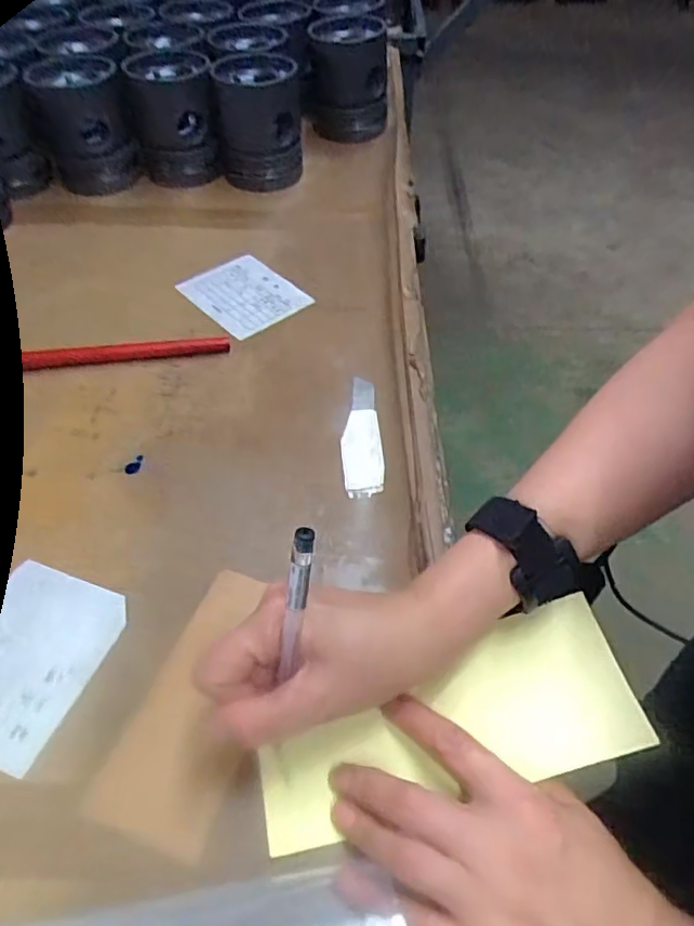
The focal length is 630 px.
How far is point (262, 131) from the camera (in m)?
0.693
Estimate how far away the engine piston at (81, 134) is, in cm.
70.5
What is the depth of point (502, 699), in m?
0.312
